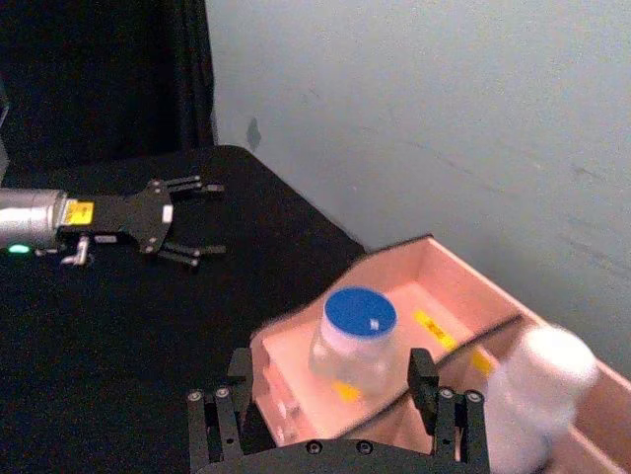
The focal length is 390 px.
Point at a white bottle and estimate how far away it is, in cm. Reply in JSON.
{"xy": [536, 385], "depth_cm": 19.4}
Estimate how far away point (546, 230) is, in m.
0.354
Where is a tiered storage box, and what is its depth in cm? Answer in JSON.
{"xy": [297, 347], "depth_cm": 31.9}
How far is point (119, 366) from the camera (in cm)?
38.6
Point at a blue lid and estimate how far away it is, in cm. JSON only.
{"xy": [358, 330], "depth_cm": 25.0}
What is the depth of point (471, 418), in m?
0.126
